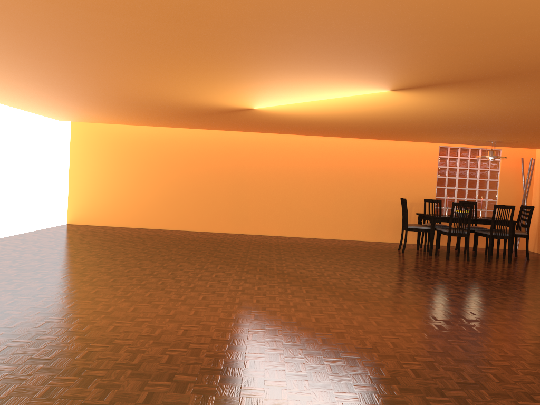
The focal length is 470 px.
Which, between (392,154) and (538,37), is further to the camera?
(392,154)

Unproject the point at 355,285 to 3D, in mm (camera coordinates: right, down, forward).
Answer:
(812, 787, 4432)

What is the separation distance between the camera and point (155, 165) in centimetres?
803

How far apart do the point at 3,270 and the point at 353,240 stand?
216 inches

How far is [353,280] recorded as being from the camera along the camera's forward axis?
4645mm

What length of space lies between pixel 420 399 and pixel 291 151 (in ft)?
20.3

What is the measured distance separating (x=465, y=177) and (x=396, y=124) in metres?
3.09

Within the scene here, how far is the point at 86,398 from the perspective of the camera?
193 cm

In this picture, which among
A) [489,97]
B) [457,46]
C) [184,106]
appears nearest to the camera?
[457,46]

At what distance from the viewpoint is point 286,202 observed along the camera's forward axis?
8065mm

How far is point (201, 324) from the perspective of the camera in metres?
2.99

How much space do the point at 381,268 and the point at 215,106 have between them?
2.63 meters

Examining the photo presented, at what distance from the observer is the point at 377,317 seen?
339 cm

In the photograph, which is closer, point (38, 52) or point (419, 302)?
point (38, 52)

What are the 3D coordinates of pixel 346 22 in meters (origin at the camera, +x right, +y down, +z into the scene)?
(0.36, -0.86, 2.23)

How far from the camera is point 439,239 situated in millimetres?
7559

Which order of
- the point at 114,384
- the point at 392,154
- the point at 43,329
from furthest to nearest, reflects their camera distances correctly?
1. the point at 392,154
2. the point at 43,329
3. the point at 114,384

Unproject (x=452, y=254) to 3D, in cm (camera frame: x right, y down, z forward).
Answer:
(274, 78, 704)

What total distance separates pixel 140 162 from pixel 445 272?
521cm

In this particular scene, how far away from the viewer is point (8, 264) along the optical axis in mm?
4445

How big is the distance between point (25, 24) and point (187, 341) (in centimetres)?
197

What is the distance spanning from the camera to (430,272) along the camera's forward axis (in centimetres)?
538

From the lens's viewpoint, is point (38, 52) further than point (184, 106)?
No
